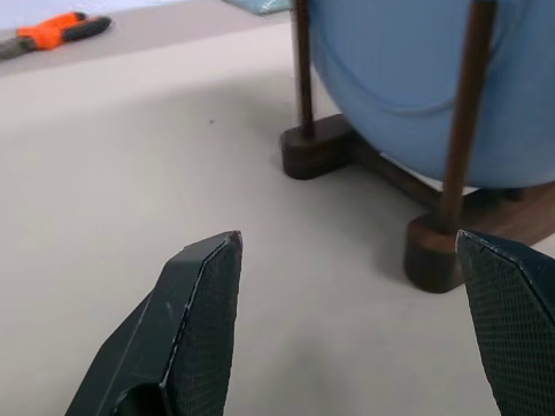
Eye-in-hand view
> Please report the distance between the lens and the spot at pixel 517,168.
I'd estimate 14 cm.
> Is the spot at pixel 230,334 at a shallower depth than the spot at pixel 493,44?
Yep
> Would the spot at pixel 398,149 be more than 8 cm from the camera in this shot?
Yep
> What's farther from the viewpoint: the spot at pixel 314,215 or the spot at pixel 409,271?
the spot at pixel 314,215
